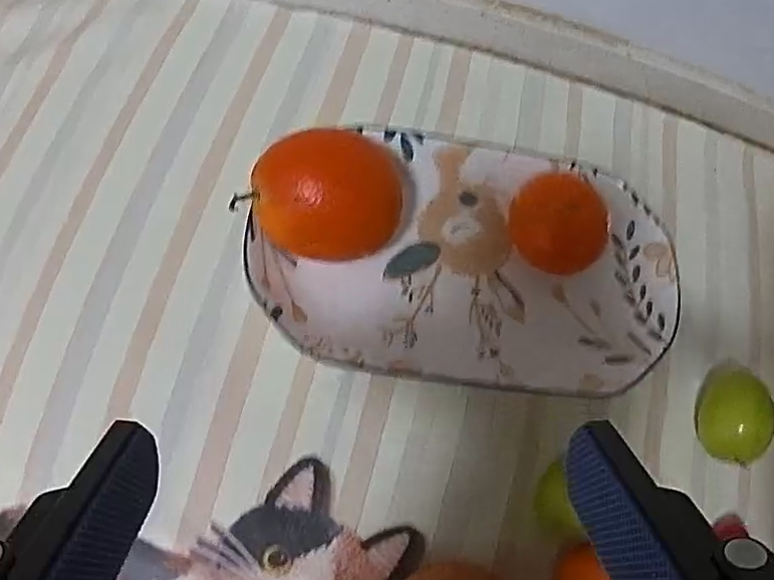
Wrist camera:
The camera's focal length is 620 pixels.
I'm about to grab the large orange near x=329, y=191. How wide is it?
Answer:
82mm
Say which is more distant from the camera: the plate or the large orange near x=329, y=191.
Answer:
the plate
